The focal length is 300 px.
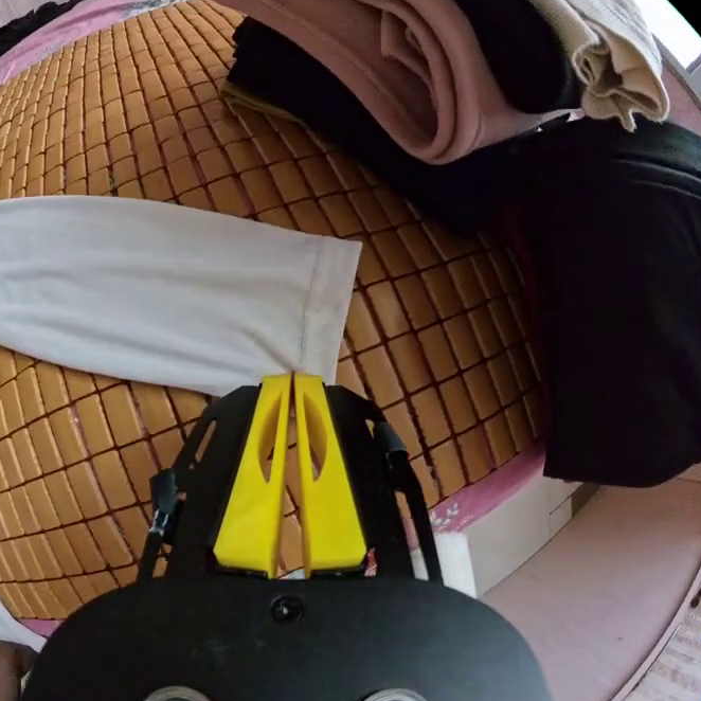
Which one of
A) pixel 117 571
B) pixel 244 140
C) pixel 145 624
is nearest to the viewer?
pixel 145 624

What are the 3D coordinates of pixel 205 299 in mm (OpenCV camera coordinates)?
(-117, -44, 222)

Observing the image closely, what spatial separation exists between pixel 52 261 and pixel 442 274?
1.274 feet

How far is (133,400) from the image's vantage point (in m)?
0.199

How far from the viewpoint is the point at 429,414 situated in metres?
0.256

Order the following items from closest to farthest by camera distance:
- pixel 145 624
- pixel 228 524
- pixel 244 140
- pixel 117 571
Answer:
pixel 145 624
pixel 228 524
pixel 117 571
pixel 244 140

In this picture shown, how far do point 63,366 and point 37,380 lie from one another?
3.6cm

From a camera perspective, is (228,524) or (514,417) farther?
(514,417)

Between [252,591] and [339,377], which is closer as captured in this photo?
[252,591]

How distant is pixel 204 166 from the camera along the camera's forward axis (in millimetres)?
245

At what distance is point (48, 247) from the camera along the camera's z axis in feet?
0.611

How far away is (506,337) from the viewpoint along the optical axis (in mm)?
290

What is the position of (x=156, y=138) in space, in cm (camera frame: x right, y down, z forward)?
(-20.3, -25.2, 24.1)

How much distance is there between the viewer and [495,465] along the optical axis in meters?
0.266

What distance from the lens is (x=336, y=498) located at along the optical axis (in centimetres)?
6.8

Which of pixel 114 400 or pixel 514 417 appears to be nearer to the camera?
pixel 114 400

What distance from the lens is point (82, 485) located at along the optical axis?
16.9 cm

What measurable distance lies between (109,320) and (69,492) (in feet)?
0.547

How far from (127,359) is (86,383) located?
51 millimetres

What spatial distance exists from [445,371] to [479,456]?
0.293 feet

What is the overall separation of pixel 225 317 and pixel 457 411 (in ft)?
0.722

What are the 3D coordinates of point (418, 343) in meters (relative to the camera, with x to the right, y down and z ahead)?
(0.061, -0.007, 0.265)

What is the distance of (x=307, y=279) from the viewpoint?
24.3 cm
